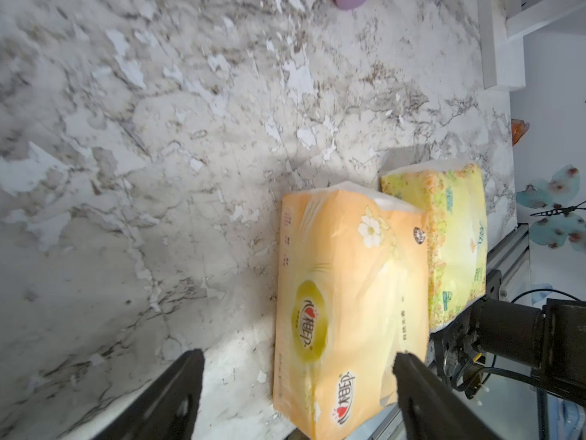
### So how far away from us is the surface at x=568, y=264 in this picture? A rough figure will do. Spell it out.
Forty-five centimetres

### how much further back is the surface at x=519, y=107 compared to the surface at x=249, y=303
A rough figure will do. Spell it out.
Thirty-two centimetres

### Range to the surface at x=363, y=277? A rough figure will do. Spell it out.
Thirteen centimetres

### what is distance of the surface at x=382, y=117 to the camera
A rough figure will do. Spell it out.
Twenty-two centimetres

